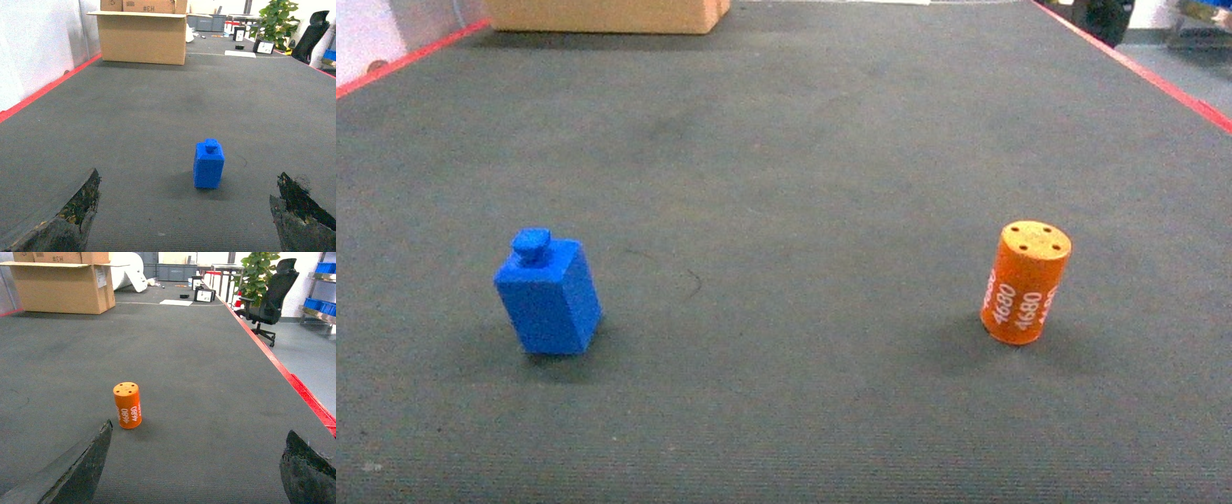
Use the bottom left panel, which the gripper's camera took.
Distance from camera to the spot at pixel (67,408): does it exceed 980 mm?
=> No
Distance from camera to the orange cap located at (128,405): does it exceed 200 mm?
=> Yes
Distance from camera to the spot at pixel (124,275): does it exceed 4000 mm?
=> No
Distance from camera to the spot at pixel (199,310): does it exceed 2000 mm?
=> No
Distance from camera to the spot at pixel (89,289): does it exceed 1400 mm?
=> No
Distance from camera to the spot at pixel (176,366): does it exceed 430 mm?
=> Yes
